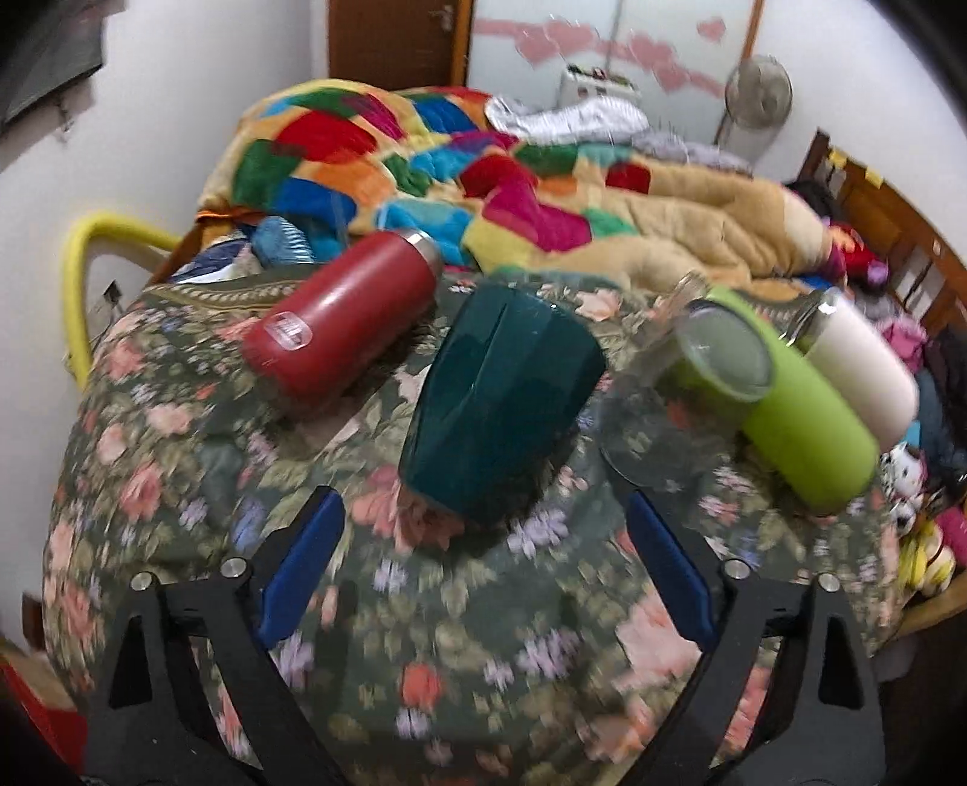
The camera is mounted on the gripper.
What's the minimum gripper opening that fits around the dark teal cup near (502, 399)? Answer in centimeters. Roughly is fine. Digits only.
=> 6
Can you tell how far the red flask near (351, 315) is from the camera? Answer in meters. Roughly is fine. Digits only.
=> 0.17
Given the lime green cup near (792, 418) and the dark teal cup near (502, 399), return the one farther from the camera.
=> lime green cup
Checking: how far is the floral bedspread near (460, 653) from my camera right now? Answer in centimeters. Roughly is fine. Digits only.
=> 13
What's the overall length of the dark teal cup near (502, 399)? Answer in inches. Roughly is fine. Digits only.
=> 3
